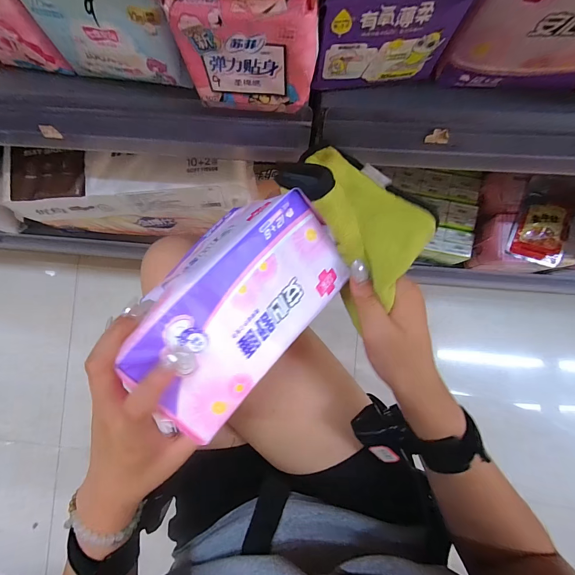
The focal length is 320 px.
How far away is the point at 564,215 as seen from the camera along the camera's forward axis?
60.1 cm

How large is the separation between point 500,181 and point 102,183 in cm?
68.0

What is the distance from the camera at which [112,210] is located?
0.51 m

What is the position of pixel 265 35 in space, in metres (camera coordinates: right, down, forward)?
(-0.018, -0.175, 0.235)

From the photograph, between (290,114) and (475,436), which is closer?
(475,436)

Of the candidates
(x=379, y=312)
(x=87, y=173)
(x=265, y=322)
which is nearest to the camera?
(x=265, y=322)

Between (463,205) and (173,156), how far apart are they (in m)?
0.55

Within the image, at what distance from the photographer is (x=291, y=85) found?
277 millimetres

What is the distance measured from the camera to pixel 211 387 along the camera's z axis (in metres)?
0.19

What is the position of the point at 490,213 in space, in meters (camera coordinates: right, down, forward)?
(0.367, -0.131, 0.627)

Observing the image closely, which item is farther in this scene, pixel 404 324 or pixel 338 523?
pixel 338 523

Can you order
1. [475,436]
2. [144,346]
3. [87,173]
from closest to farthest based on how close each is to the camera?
1. [144,346]
2. [475,436]
3. [87,173]

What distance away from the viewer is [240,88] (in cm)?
28.5

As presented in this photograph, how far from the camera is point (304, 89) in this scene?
0.28 m

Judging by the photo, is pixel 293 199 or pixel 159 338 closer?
pixel 159 338

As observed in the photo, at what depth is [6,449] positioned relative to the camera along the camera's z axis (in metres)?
0.99

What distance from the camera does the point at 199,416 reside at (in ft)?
0.63

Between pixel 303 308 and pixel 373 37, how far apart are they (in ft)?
0.69

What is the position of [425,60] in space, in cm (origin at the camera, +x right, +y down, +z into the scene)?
(11.0, -18.3, 28.5)

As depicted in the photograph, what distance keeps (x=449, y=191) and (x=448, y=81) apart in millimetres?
390

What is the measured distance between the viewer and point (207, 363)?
19.2cm

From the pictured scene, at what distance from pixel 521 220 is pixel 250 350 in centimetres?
60.8

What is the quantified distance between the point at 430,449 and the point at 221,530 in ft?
0.85
